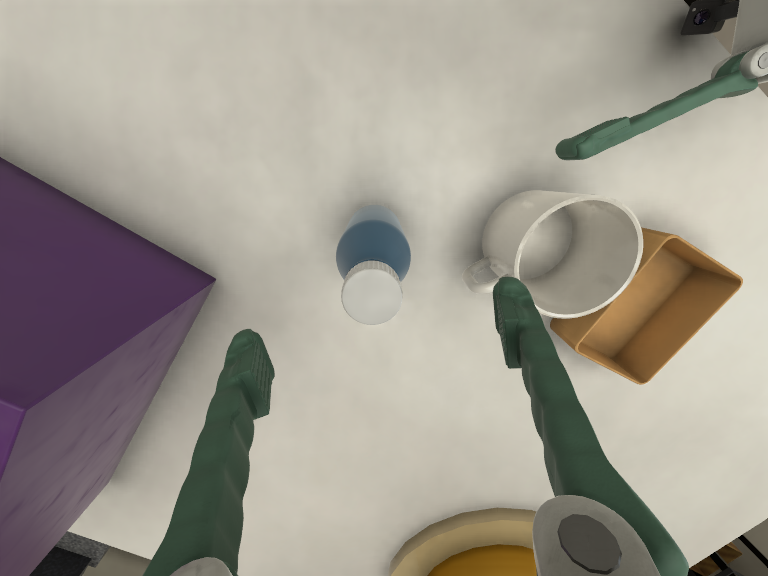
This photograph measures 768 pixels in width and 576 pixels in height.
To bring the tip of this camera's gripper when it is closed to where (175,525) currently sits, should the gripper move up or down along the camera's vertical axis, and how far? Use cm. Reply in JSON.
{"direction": "down", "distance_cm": 3.6}

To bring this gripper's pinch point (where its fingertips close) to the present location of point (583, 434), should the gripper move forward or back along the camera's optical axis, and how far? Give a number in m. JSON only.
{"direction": "back", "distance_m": 0.097}

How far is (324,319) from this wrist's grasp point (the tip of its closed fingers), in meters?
0.234

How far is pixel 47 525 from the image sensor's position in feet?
1.070

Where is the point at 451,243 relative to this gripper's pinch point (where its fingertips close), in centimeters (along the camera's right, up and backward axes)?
(8.1, 7.4, -19.1)

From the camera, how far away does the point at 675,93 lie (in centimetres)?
31.8

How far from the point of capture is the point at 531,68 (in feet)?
1.009

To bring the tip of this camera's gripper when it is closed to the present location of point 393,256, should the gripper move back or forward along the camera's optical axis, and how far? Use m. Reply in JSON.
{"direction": "forward", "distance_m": 0.035}

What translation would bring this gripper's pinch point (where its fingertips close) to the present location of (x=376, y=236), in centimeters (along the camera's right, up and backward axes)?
(-0.3, 5.8, -4.4)

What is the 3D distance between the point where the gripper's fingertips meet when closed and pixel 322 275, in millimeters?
217

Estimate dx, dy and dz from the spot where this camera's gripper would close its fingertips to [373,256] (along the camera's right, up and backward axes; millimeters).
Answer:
(-4, 42, -24)

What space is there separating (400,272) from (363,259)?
32 mm

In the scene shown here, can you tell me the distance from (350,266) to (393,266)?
2.8 cm

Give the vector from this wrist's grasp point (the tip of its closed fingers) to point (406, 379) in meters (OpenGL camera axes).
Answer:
(0.033, -0.103, -0.257)

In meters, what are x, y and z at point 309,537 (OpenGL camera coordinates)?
(-0.128, -0.429, -0.543)

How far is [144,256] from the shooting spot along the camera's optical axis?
1.084 ft

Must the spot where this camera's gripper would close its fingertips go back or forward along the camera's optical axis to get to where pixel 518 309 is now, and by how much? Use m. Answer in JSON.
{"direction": "back", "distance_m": 0.037}

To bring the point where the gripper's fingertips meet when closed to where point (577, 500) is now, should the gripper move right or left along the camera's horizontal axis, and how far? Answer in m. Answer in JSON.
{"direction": "right", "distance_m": 0.041}

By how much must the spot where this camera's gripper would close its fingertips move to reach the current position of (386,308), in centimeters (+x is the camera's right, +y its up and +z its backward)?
(0.4, 1.1, 0.0)

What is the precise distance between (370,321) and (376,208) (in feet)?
0.543
